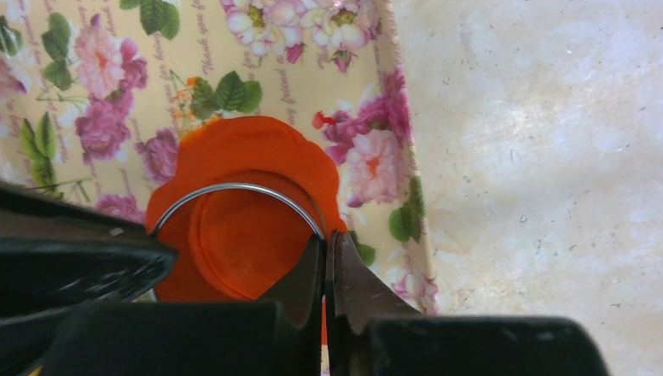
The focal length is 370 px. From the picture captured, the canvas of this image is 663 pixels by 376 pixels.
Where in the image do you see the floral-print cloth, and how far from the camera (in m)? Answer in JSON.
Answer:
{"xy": [93, 74], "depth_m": 0.184}

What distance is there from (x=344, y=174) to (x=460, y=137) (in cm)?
5.1

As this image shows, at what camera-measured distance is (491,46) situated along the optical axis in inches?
5.63

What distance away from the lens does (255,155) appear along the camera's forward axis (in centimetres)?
17.2

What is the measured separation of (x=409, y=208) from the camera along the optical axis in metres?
0.160

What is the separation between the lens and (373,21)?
0.491ft

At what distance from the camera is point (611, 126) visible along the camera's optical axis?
0.138 meters

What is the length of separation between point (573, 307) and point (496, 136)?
8.1cm

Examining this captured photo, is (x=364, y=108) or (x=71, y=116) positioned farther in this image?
(x=71, y=116)

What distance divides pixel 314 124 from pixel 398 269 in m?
0.075

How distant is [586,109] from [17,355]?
0.205m

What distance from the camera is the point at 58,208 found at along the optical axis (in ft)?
0.412

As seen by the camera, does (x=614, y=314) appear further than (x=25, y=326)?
Yes

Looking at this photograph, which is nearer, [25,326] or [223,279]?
[25,326]

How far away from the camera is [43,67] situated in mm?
191

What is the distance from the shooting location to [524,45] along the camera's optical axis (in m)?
0.140

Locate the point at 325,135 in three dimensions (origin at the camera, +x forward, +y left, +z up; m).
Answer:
(0.162, 0.003, 0.023)

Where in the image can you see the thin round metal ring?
(238, 185)

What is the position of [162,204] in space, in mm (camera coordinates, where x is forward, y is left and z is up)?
(186, 85, -8)
